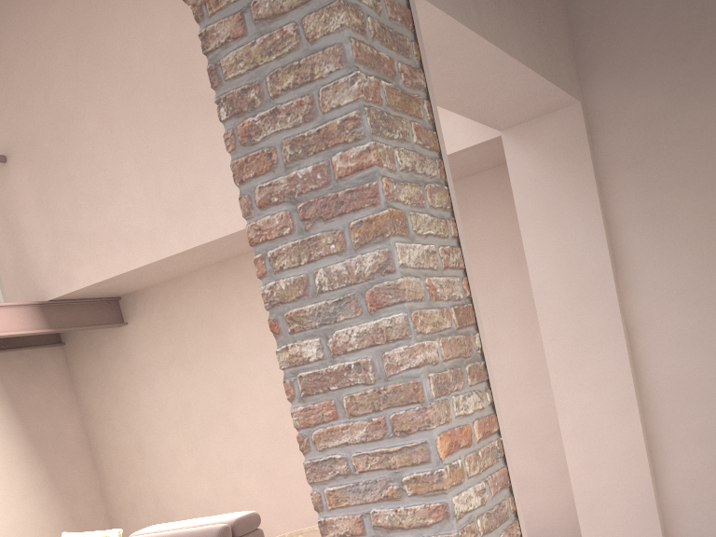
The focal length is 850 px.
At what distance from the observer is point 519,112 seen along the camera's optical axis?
4.02 m

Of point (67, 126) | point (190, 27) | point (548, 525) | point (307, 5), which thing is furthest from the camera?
point (67, 126)

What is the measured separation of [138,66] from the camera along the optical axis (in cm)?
542

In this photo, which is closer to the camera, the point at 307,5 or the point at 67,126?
the point at 307,5

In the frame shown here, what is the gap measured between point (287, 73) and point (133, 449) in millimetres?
4909

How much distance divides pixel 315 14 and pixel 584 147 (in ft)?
7.38

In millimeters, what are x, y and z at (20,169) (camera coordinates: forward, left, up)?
(5923, 2218, 621)

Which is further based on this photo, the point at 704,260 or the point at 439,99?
the point at 704,260

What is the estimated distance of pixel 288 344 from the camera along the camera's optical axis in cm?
219

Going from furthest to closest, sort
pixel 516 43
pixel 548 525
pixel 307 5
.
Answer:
pixel 548 525 > pixel 516 43 > pixel 307 5

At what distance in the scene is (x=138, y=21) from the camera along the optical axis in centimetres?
540

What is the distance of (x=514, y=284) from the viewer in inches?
198

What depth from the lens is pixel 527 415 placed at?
4.97 metres

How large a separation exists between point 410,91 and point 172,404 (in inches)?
174

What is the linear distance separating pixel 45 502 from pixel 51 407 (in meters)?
0.75

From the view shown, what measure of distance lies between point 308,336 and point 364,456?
34 cm

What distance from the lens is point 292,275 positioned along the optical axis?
2180 mm

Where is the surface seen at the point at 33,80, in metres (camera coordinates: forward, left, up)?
(5.82, 2.05, 1.14)

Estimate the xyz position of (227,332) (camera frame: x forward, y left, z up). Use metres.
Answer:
(6.00, 0.91, -0.44)

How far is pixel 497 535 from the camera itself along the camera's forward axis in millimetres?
2181

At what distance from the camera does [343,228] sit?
211 cm

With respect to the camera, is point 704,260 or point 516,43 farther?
point 704,260

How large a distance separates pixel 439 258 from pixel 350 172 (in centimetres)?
35
